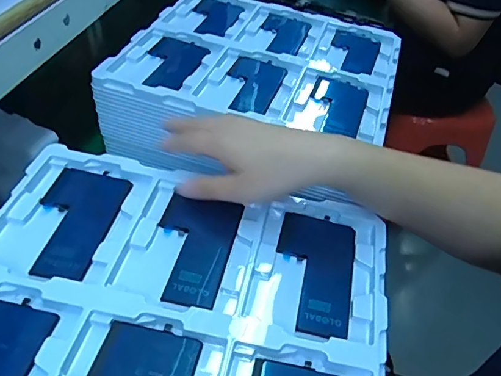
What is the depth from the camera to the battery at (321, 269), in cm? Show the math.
Edges: (319, 218), (309, 334)
Physical span across the view: about 9.6 cm
Apparent span = sqrt((319 - 309)^2 + (334 - 218)^2) = 116 px
Focal length: about 440 px
Depth = focal length * physical span / apparent span = 440 * 9.6 / 116 = 36.4 cm
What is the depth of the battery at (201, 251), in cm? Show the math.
Edges: (208, 201), (176, 304)
Physical span across the view: about 8.9 cm
Apparent span = sqrt((208 - 176)^2 + (304 - 201)^2) = 108 px
Depth = focal length * physical span / apparent span = 440 * 8.9 / 108 = 36.3 cm
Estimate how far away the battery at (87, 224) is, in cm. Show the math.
Edges: (97, 173), (42, 277)
Physical span across the view: about 9.7 cm
Apparent span = sqrt((97 - 42)^2 + (277 - 173)^2) = 118 px
Depth = focal length * physical span / apparent span = 440 * 9.7 / 118 = 36.2 cm
